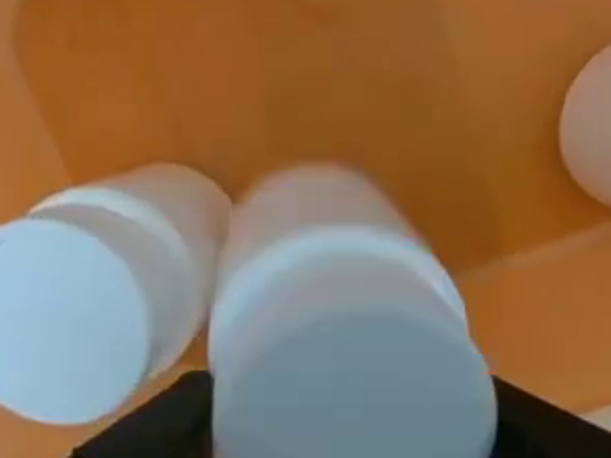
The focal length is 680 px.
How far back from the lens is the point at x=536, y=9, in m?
0.159 meters
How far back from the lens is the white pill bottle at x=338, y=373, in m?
0.082 meters
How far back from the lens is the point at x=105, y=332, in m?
0.107 meters
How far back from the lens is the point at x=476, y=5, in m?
0.160 meters
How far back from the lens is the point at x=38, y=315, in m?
0.107 meters
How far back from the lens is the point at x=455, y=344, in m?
0.082 meters
